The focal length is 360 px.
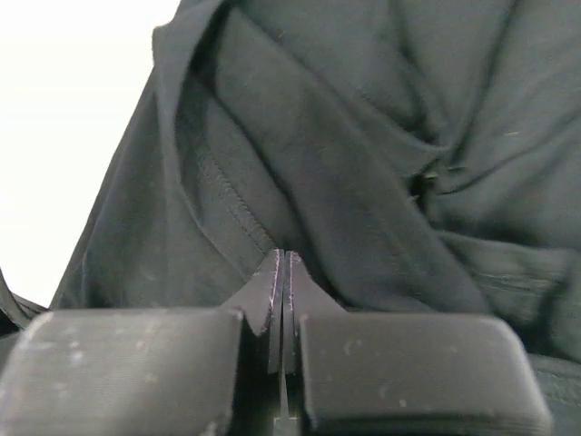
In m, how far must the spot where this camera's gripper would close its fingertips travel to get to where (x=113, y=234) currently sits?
0.083

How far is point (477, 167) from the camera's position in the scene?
131mm

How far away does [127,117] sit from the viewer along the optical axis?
17.9 centimetres

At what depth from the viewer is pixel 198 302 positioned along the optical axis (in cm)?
15.5

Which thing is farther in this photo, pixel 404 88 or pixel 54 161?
pixel 54 161

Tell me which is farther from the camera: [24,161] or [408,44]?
[24,161]

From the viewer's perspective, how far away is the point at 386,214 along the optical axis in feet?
0.442

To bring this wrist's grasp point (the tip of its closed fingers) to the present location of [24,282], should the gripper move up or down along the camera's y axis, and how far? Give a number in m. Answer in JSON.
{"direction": "down", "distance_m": 0.020}

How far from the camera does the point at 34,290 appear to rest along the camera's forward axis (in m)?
0.208

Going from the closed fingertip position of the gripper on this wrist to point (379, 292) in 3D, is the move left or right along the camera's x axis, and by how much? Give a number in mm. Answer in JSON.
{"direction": "right", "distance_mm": 36}

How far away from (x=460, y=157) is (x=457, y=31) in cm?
4.4

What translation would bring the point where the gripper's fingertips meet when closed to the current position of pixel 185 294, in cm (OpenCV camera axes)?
(-4.4, 1.6, 0.6)

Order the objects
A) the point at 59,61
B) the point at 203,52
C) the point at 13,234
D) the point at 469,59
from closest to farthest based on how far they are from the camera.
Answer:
the point at 469,59 < the point at 203,52 < the point at 59,61 < the point at 13,234

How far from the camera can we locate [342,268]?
5.43 inches

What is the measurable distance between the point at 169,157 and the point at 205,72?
3.8cm

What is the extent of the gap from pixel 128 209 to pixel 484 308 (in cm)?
15.3

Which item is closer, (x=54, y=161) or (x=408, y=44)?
(x=408, y=44)

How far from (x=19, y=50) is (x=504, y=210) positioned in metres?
0.245

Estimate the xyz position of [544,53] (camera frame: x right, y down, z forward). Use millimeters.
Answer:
(86, -56, 121)

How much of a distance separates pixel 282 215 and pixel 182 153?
0.049m

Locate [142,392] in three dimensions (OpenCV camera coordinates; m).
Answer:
(-0.013, 0.015, 0.030)

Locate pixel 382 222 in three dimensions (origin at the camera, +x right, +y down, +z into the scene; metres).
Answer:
(0.035, 0.002, 0.135)

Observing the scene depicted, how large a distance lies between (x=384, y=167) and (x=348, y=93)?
3.2 centimetres

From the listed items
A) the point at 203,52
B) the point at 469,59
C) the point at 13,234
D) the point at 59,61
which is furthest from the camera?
the point at 13,234

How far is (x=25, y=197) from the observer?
0.654ft

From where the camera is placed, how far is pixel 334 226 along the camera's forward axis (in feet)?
0.453

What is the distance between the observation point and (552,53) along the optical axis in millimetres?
120
